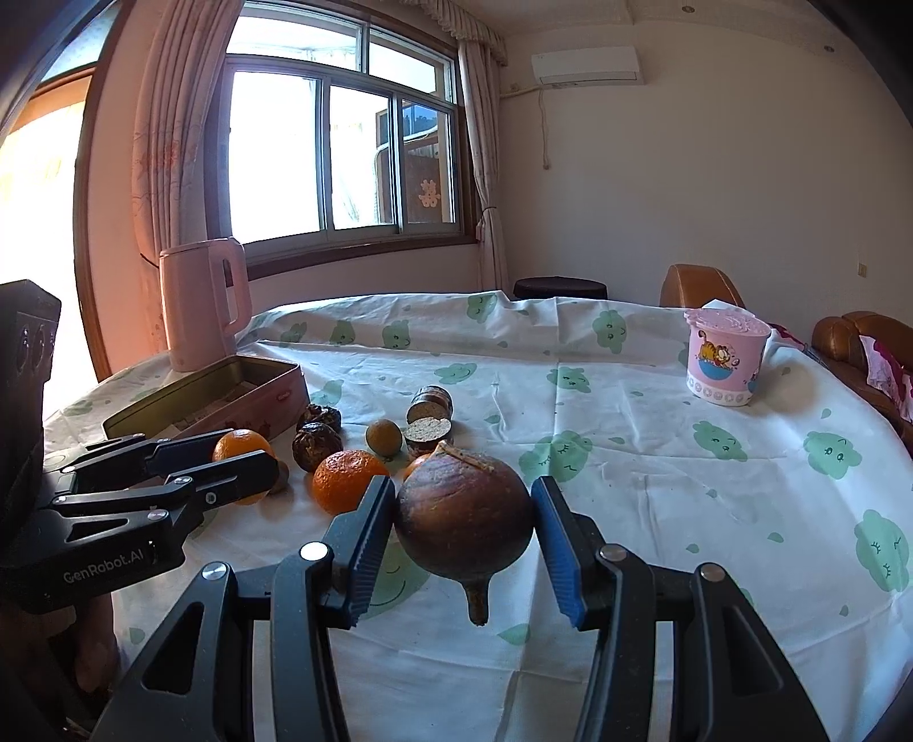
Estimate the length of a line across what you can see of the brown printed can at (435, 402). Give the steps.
Real size ≈ 3.2 cm
Opposite edges: (410, 405), (451, 401)
Apparent size = √((451 − 410)² + (405 − 401)²) = 41 px
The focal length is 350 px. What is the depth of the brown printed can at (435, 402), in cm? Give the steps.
Distance = focal length × real size / apparent size = 350 × 3.2 / 41 = 27.3 cm
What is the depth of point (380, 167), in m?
1.659
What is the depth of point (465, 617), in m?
0.133
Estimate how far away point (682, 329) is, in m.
0.387
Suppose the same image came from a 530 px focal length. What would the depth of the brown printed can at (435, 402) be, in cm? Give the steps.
Distance = focal length × real size / apparent size = 530 × 3.2 / 41 = 41.4 cm
